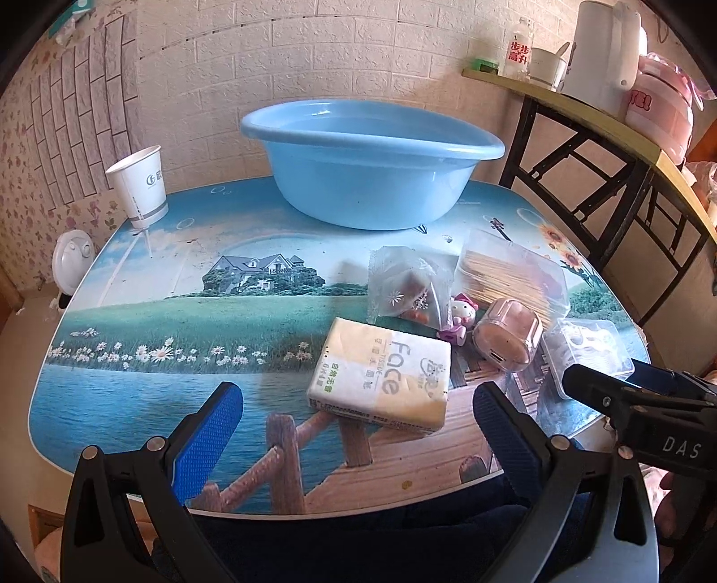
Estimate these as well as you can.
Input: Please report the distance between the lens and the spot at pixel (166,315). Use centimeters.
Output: 16.3
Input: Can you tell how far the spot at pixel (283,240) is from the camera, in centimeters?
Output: 22.5
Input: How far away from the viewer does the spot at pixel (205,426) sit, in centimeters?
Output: 7.4
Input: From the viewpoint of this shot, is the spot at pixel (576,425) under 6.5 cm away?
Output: no
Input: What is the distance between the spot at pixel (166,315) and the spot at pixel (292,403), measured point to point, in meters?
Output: 0.117
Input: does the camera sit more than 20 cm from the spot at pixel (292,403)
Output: no
